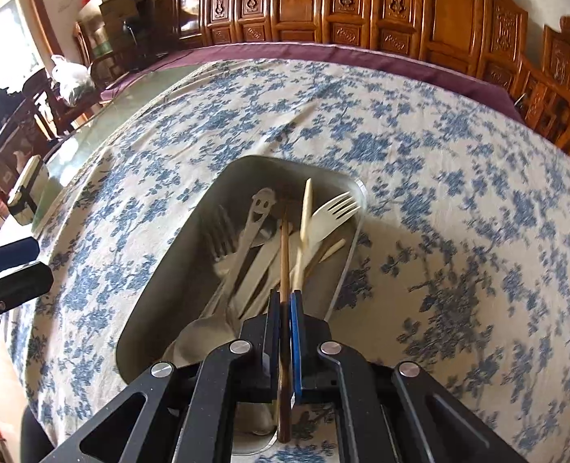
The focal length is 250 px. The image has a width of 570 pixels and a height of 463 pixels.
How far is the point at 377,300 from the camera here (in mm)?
185

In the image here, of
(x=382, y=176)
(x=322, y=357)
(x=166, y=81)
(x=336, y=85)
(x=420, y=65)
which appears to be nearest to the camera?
(x=322, y=357)

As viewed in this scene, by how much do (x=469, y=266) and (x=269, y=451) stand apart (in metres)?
0.231

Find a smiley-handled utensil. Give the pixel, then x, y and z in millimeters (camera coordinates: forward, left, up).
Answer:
[260,210], at (206, 20, 17)

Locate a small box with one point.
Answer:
[27,190]

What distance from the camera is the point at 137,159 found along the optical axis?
33.2 centimetres

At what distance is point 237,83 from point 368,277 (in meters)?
0.444

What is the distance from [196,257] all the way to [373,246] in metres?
0.150

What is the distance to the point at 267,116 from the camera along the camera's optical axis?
0.343m

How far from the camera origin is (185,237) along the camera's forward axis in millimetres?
181

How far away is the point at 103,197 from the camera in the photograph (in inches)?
11.71

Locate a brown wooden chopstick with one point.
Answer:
[285, 259]

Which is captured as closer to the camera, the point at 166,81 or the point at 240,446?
the point at 240,446

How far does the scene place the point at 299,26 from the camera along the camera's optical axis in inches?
34.88

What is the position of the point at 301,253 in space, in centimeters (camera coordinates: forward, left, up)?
(18.6, -1.2, -1.7)

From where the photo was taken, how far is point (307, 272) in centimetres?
19.5

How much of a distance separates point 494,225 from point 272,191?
0.801ft

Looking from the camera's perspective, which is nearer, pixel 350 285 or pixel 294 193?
pixel 350 285

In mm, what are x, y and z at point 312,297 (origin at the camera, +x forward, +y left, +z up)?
(192, -22, -51)

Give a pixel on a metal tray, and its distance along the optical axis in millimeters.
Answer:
(156, 308), 162 millimeters

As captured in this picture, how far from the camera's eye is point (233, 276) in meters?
0.182
